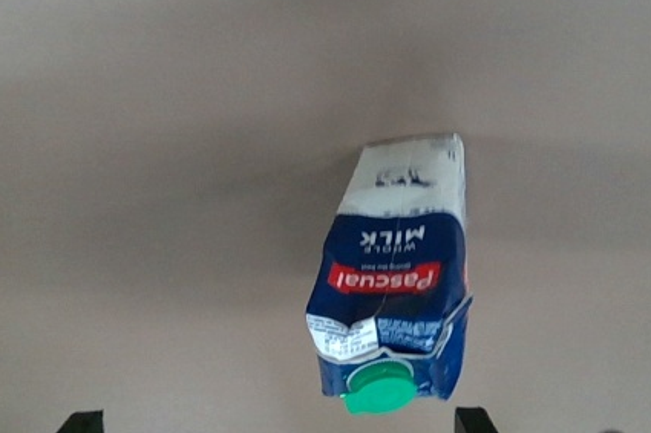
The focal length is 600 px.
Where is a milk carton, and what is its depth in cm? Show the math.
Location: (388, 303)
Edges: (319, 277), (464, 271)
Apparent size = √((464 - 319)² + (277 - 271)²) = 145 px
Physical size ≈ 7.2 cm
Distance = focal length · physical size / apparent size = 600 · 7.2 / 145 = 29.8 cm
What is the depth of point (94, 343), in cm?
59.9
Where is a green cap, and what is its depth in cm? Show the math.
Location: (382, 387)
Edges: (350, 387), (415, 387)
Apparent size = 415 - 350 = 65 px
Physical size ≈ 3.1 cm
Distance = focal length · physical size / apparent size = 600 · 3.1 / 65 = 28.6 cm
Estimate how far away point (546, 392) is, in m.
0.517
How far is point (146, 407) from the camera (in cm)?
63.0
